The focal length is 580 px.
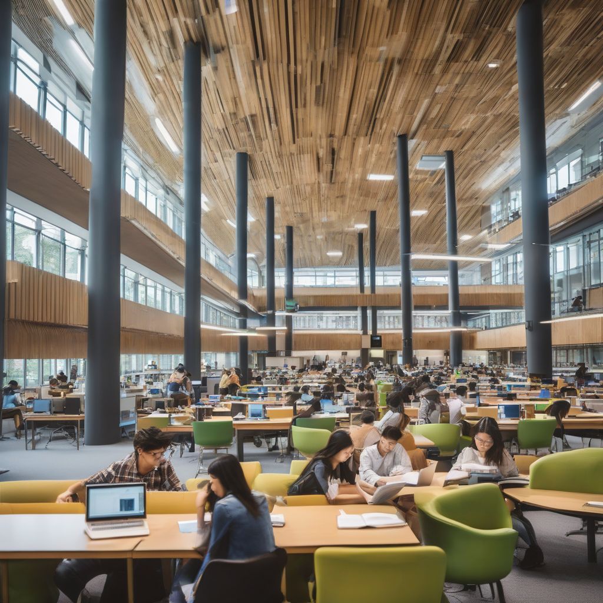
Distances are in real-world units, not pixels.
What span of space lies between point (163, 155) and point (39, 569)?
62.1ft

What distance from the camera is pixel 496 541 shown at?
3.32 m

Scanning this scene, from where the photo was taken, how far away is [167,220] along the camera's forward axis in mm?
26672

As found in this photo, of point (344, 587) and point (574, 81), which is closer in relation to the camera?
point (344, 587)

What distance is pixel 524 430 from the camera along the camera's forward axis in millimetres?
7723

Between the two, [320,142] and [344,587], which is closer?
[344,587]

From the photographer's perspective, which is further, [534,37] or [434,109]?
[434,109]

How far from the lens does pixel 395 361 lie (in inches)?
1678

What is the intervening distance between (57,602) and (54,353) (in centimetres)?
945

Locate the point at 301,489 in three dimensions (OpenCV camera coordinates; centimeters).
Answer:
(0, 134, 408)

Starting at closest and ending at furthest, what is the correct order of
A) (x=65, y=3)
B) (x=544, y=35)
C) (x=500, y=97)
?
(x=65, y=3)
(x=544, y=35)
(x=500, y=97)

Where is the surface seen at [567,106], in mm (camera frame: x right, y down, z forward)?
(8658, -6323, 18688)

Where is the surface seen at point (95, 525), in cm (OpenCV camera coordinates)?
(-115, 125, 320)

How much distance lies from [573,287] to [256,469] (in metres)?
20.9

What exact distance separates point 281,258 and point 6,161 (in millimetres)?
36260

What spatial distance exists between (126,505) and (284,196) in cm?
2457

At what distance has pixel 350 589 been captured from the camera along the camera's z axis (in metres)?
2.44

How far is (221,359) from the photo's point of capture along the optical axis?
133ft

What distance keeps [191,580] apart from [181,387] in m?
10.7

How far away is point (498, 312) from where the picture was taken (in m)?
36.8

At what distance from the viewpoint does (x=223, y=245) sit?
36531mm

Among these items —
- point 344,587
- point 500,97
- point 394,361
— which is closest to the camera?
point 344,587

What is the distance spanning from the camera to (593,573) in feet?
14.4
